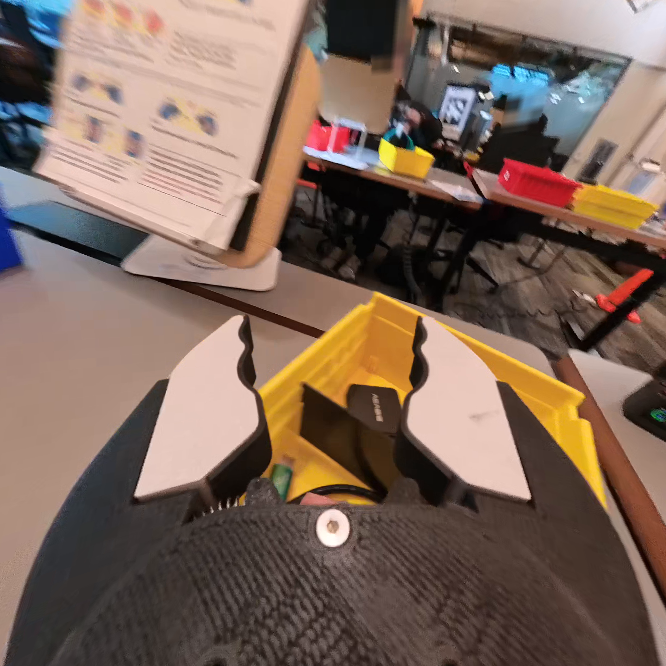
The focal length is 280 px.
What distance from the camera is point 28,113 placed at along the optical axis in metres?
3.425

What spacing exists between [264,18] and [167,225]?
231 millimetres

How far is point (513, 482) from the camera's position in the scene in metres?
0.061

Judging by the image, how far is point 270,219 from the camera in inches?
12.22

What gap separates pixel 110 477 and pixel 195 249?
0.311m

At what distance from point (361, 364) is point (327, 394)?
0.281ft

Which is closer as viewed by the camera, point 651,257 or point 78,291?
point 78,291

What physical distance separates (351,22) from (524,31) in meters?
6.425

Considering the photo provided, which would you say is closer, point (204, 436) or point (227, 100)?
point (204, 436)

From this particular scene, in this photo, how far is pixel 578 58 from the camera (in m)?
4.857

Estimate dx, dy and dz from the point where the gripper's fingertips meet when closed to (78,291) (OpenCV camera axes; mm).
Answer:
(-333, -46, 221)

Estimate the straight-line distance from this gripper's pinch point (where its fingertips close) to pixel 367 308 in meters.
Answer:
0.158

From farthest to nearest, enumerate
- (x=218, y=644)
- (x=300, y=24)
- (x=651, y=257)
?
(x=651, y=257) > (x=300, y=24) > (x=218, y=644)

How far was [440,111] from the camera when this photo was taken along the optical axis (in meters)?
1.982

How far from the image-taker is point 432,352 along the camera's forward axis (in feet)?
0.329

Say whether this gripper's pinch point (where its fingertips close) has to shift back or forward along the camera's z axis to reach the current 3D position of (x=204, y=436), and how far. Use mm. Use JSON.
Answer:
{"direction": "back", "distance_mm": 75}

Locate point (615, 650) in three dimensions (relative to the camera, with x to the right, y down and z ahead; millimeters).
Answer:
(41, 46, 41)

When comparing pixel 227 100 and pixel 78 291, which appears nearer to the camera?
pixel 227 100

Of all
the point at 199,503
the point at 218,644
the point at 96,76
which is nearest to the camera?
the point at 218,644

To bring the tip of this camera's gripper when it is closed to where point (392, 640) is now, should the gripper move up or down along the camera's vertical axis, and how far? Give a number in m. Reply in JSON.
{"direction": "down", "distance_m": 0.050}

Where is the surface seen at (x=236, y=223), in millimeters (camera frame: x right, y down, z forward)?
(-107, -121, 310)

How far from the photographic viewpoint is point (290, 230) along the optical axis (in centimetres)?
243.7

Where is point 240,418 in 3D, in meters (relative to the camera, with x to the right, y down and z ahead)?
(-0.025, 0.023, 0.075)

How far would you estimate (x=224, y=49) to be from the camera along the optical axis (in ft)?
0.962

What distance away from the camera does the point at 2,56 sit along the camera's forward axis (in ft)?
7.105

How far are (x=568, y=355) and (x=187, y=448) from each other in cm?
57.6

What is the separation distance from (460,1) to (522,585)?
7835 millimetres
